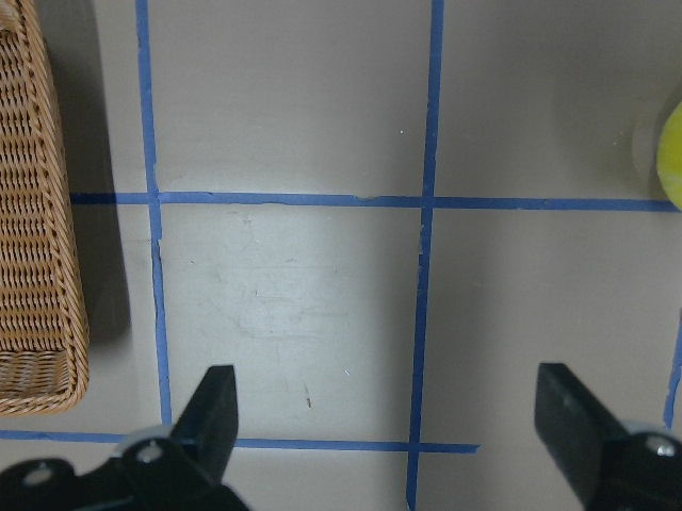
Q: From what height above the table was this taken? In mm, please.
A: The camera is at 435mm.
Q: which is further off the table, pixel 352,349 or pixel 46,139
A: It's pixel 46,139.
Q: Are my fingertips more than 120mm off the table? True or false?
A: true
